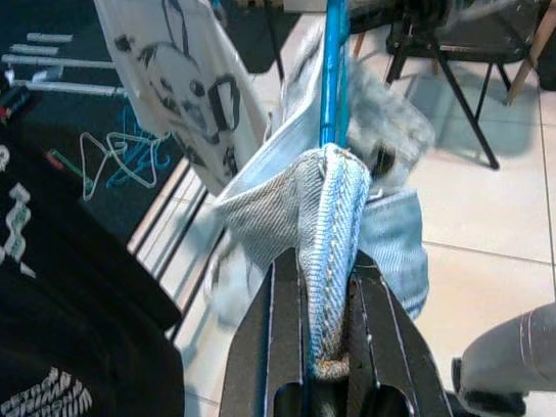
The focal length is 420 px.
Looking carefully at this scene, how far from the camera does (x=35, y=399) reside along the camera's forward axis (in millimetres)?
454

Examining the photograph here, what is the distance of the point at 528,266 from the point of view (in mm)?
1055

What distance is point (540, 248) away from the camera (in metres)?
1.082

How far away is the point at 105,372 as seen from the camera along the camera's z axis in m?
0.558

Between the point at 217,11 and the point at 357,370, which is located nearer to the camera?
the point at 357,370

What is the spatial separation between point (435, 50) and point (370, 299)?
1225mm

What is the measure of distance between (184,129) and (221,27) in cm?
25.7

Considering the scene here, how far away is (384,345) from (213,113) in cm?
73.9

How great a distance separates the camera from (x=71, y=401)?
0.486 meters

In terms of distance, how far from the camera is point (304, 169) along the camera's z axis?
0.098 meters

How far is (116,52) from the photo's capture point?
0.770m

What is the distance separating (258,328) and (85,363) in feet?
1.780

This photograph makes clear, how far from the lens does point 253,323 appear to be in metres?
0.074

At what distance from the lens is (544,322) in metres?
0.464

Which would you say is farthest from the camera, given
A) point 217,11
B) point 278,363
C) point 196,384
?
point 196,384

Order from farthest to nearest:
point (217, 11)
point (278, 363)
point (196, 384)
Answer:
point (196, 384) → point (217, 11) → point (278, 363)

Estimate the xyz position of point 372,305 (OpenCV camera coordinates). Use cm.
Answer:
(1.8, 1.8, 7.7)

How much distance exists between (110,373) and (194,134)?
464mm

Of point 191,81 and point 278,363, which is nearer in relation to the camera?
point 278,363

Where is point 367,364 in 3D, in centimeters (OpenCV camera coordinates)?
(1.5, 2.6, 6.8)

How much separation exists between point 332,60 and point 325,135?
0.084ft

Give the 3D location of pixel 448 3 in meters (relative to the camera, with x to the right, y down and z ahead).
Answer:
(0.136, -0.164, 0.323)

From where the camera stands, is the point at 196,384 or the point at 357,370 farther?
the point at 196,384
